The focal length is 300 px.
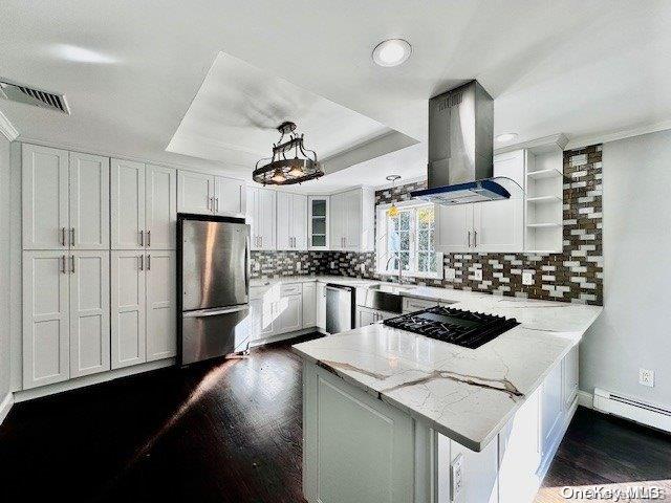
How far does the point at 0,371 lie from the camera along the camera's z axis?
2.28m

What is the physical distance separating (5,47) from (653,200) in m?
4.03

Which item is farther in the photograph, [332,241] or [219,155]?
[332,241]

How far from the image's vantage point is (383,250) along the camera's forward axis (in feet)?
14.4

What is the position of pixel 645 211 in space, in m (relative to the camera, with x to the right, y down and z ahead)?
(2.37, -0.31, 2.29)

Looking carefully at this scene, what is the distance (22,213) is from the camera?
2531 mm

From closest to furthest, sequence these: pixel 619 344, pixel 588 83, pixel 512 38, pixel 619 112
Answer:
pixel 512 38, pixel 588 83, pixel 619 112, pixel 619 344

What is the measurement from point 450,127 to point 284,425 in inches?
93.2

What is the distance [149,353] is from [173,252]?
111 cm

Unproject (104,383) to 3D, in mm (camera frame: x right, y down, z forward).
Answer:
(-2300, 1309, 2979)

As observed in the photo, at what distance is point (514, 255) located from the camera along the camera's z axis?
297 cm

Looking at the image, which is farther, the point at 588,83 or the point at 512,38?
the point at 588,83

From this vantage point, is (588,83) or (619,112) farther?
(619,112)

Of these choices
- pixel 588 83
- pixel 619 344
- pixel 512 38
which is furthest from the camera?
pixel 619 344

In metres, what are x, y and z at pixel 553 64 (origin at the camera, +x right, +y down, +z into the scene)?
(1.10, -0.94, 1.51)

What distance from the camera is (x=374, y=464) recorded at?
1.12 m

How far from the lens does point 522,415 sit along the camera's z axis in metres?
1.40

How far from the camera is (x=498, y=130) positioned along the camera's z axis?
232 cm

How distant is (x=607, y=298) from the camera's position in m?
2.45

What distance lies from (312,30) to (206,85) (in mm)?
1010

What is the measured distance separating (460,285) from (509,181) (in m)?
1.96

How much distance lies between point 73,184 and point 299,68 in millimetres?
2560

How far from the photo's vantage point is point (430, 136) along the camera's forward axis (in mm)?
1874
